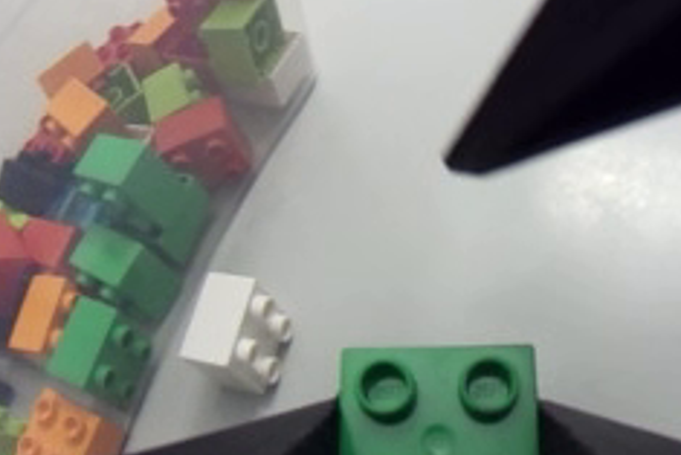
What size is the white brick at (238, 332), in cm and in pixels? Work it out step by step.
Actual size ≈ 3.6 cm
Endpoints: (222, 383), (256, 281)
Size in pixels = √((256 - 222)² + (383 - 281)²) = 108 px
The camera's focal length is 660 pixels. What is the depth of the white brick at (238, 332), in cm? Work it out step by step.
Distance from the camera = focal length × actual size / size in pixels = 660 × 3.6 / 108 = 22.0 cm
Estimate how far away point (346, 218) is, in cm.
25.5
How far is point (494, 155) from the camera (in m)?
0.12
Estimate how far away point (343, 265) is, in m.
0.24
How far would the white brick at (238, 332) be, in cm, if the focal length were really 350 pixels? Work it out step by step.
Distance from the camera = focal length × actual size / size in pixels = 350 × 3.6 / 108 = 11.7 cm
